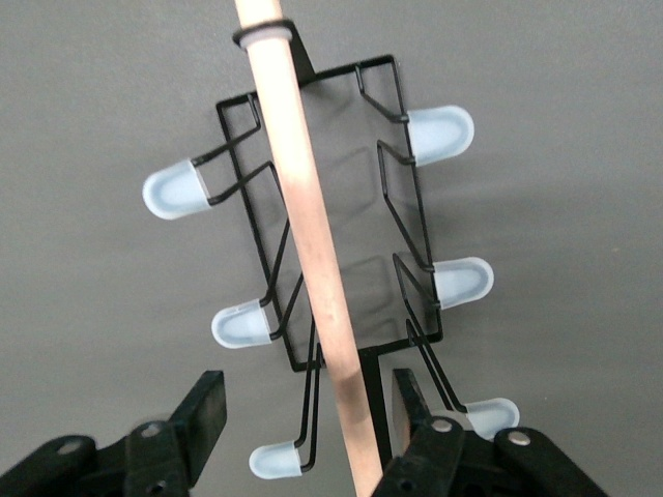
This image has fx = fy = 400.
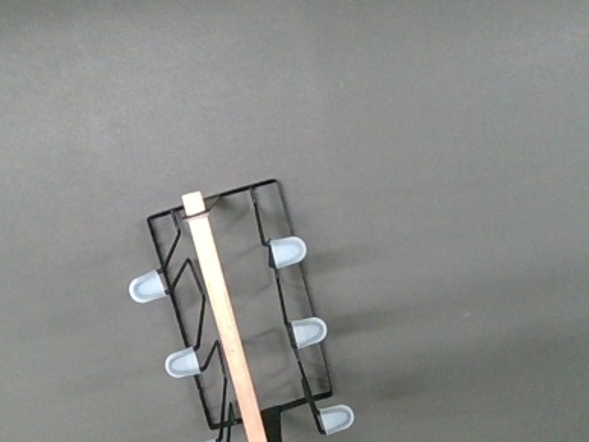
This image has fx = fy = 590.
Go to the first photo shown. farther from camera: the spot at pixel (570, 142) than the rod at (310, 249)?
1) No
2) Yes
2
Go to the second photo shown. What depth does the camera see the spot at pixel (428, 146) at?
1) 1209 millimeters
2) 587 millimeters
2
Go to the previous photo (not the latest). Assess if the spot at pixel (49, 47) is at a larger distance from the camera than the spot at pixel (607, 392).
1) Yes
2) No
2
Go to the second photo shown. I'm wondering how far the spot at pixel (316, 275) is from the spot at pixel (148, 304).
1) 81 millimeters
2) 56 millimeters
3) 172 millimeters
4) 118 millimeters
3
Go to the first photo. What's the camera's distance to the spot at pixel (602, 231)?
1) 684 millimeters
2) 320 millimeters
2
